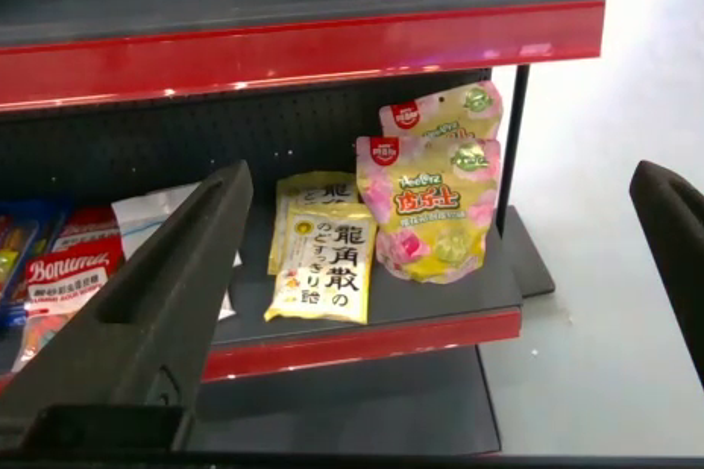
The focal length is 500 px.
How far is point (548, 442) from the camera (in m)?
1.039
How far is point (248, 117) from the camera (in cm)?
75.3
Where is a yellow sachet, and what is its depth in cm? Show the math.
Pixel: (322, 251)
Endpoints: (286, 258), (370, 268)
Span in the image = sqrt((370 - 286)^2 + (268 - 258)^2) = 85 px
Physical span: about 11.7 cm
Distance from the camera = focal length * physical span / span in the image = 500 * 11.7 / 85 = 68.8 cm
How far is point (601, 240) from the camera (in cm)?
139.1
